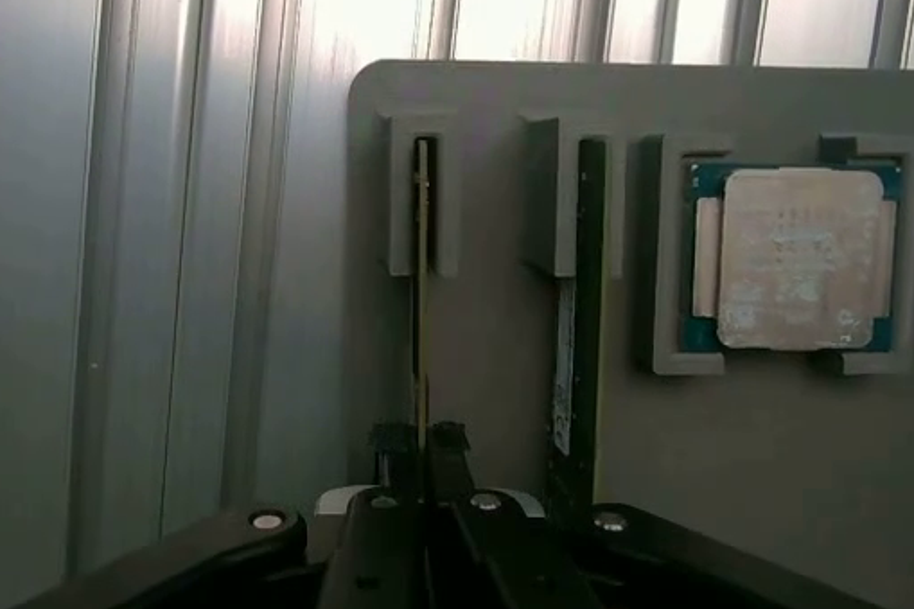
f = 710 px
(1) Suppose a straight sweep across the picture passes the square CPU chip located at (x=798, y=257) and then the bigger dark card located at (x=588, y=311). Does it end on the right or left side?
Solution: Left.
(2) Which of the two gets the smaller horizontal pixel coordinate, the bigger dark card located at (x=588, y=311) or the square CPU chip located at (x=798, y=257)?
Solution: The bigger dark card.
